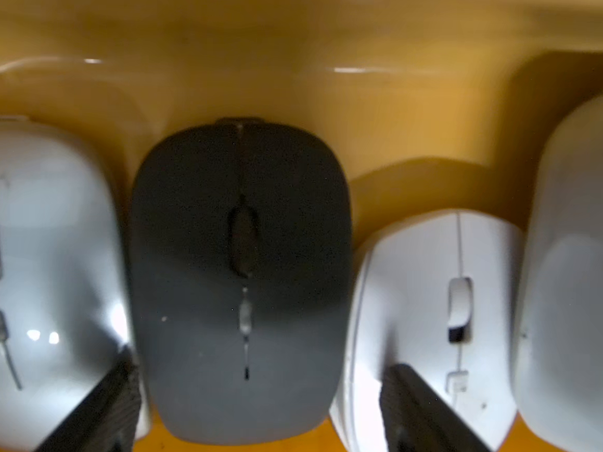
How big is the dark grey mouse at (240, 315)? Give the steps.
Physical size ≈ 8.9 cm
Edge pixels: (235, 121), (244, 444)
Size in the image = sqrt((244 - 235)^2 + (444 - 121)^2) = 323 px
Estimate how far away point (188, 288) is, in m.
0.078
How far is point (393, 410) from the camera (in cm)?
8.9
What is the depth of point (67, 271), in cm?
7.8
